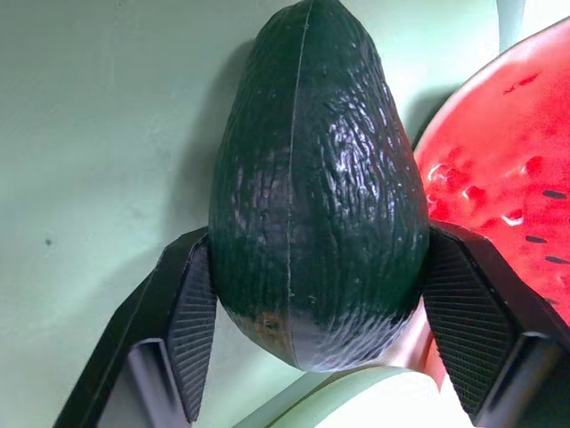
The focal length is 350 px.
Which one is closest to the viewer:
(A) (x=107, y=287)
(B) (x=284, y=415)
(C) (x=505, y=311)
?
(C) (x=505, y=311)

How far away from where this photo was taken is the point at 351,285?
0.069 metres

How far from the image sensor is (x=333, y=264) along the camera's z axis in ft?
0.221

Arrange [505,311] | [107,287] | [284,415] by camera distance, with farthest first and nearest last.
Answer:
[284,415] > [107,287] > [505,311]

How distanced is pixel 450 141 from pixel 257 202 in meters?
0.098

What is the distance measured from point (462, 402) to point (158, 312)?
0.067 metres

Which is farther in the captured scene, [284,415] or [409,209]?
[284,415]

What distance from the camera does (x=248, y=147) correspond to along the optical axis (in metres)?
0.069

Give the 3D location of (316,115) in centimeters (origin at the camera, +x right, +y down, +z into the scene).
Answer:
(0.7, -1.9, 6.7)

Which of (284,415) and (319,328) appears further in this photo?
(284,415)

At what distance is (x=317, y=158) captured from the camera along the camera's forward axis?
65mm

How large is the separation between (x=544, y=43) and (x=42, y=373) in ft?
0.589

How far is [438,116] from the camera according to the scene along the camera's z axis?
133mm

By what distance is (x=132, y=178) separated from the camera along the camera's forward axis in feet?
0.307

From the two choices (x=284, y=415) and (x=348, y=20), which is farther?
(x=284, y=415)

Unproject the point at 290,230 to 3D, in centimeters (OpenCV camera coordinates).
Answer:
(0.2, 0.3, 6.6)

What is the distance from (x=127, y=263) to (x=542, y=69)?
0.468ft

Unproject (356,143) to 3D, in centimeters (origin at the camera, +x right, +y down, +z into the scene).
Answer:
(1.5, -1.4, 6.9)

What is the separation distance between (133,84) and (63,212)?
0.120 ft

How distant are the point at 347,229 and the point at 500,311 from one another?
0.030 meters

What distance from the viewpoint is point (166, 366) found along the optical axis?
0.201 ft

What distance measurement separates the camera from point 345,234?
0.219ft

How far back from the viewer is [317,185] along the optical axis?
0.214 feet
